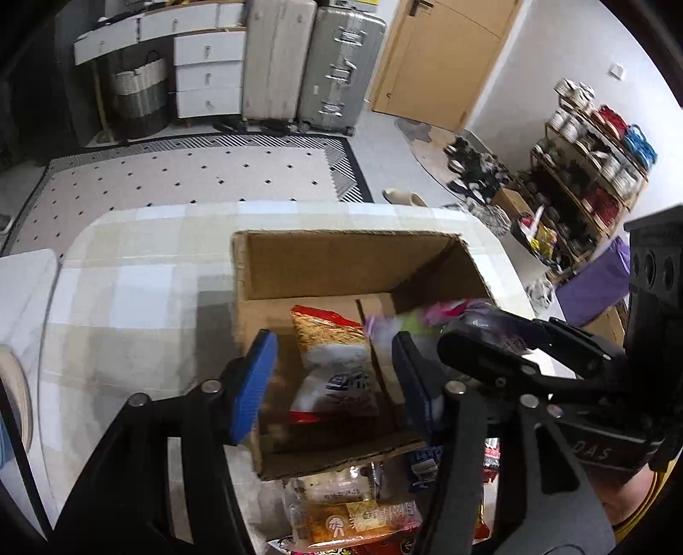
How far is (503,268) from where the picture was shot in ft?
1.348

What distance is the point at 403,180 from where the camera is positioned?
1.546 meters

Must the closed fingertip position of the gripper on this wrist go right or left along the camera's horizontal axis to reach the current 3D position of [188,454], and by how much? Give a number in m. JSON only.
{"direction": "left", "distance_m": 0.037}

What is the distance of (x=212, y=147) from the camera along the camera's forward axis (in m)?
1.328

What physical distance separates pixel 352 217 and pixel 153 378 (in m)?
0.350

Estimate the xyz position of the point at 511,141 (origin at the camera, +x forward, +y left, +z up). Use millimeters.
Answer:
(2037, -1857, 1347)

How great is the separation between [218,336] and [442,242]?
0.250 meters

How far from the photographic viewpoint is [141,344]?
0.220 meters

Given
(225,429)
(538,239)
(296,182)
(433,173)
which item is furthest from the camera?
(433,173)

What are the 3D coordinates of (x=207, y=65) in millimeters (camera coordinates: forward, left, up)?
(1101, 803, 1273)

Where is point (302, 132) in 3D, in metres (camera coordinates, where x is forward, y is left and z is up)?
(1.624, 0.231, 0.956)

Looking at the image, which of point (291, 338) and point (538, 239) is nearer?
point (291, 338)

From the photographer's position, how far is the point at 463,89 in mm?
2168

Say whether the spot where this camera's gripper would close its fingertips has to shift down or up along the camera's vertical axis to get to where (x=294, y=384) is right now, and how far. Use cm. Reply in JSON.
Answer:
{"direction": "down", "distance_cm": 7.5}

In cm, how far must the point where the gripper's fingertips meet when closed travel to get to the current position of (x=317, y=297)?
16.2

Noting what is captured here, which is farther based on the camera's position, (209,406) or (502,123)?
(502,123)

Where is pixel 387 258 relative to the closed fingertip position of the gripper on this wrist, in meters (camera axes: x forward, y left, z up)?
(0.123, -0.051, 0.046)

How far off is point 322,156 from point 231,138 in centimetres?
60.5

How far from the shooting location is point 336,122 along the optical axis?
168.3 cm

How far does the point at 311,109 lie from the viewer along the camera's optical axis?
1.571 m

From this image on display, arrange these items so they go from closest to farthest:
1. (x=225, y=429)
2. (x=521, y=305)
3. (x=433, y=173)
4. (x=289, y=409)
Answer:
1. (x=225, y=429)
2. (x=289, y=409)
3. (x=521, y=305)
4. (x=433, y=173)

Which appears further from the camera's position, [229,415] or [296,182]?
[296,182]

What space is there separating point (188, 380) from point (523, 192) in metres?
2.278

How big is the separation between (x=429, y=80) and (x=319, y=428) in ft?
9.827

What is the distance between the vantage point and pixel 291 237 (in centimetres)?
20.7

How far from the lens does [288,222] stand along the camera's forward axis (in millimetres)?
361

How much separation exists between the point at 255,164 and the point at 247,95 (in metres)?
0.596
